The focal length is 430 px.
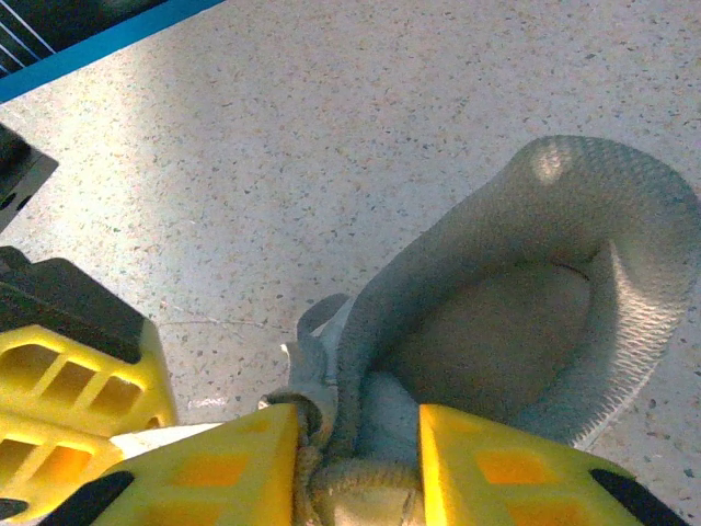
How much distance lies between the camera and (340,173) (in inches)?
10.30

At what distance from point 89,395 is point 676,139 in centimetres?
27.2

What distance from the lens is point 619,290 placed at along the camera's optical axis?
0.102m

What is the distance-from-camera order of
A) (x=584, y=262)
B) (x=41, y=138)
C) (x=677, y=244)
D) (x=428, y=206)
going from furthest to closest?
(x=41, y=138) > (x=428, y=206) > (x=584, y=262) > (x=677, y=244)

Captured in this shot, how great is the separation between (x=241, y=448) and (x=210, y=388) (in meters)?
0.166

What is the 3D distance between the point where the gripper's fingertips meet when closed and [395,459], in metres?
0.012

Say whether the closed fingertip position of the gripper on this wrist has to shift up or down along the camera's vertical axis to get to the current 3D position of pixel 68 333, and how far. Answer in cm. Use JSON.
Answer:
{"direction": "up", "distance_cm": 1.9}

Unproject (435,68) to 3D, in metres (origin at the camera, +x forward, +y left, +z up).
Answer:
(0.278, -0.054, 0.130)

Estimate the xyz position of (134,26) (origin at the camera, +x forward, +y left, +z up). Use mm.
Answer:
(419, 215, 238)

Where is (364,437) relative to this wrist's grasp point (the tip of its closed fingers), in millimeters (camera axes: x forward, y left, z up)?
(9, -1, -6)

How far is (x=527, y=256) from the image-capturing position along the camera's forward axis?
0.412 ft

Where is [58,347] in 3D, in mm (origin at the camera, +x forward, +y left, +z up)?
(98, 68, -19)

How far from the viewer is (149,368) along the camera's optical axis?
0.114m

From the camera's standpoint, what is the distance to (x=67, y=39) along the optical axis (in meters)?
0.428

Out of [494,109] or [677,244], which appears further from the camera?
[494,109]

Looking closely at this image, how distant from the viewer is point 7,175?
11.9cm

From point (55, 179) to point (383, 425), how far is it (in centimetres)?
34.9

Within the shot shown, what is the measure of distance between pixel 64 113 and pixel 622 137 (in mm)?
422

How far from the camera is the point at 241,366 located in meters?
0.225

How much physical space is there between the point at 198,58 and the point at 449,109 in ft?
0.718

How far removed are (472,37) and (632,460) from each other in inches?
10.09

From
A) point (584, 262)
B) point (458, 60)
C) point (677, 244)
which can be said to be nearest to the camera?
point (677, 244)

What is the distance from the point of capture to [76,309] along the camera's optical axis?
0.100 meters

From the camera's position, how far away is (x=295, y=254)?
24.6 cm

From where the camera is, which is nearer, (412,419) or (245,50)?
(412,419)

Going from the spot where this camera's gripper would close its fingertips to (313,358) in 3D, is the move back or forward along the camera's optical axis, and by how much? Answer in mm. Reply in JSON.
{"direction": "forward", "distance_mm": 18}

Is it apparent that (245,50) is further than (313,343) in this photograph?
Yes
